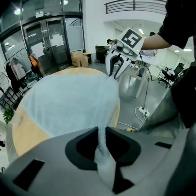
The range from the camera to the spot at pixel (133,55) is 0.17 metres.
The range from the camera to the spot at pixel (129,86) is 1.40 metres.
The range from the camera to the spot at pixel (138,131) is 0.54 metres.
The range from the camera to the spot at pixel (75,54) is 2.13 metres.
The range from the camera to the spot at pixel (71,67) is 2.54 metres.
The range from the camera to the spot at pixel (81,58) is 2.07 metres.
